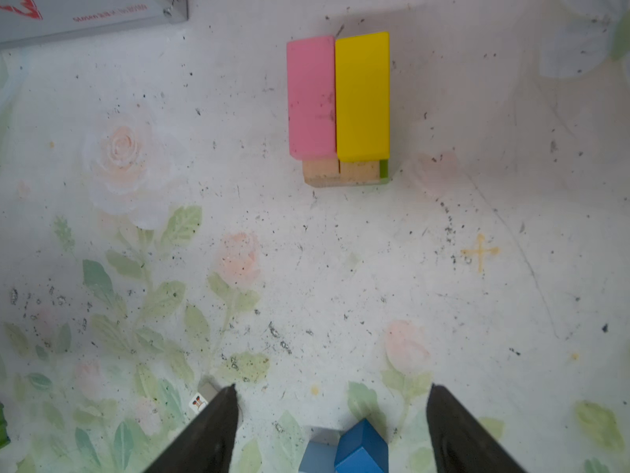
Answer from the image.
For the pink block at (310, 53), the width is 1.1 in.
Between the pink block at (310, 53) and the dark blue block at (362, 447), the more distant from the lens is the dark blue block.
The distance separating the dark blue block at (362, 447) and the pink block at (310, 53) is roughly 9.8 in.
